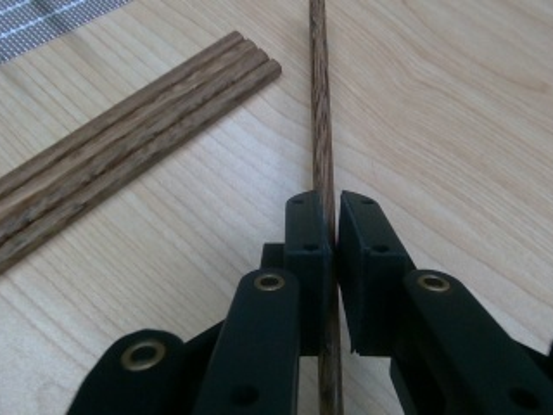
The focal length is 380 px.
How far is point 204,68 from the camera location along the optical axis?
0.499ft

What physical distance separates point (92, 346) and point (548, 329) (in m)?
0.144

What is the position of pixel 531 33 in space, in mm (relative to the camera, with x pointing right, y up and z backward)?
(134, 91, -190)

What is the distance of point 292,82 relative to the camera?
0.160 meters

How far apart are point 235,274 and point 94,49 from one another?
0.372 ft

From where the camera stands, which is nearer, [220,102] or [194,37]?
[220,102]

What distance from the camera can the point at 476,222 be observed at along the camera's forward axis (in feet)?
0.450

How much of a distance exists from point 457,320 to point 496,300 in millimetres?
80

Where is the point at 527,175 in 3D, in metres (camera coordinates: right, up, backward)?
(0.103, 0.013, -0.149)

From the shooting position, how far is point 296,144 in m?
0.146

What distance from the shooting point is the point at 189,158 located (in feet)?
0.456

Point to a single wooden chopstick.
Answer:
[322,104]

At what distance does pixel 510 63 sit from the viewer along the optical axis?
17.8cm

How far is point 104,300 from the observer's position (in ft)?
0.377

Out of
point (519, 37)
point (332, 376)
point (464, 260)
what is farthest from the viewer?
point (519, 37)

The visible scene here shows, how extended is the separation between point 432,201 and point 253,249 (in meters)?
0.070

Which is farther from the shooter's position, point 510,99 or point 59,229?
point 510,99

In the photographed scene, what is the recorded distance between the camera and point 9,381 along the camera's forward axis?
10.3 cm
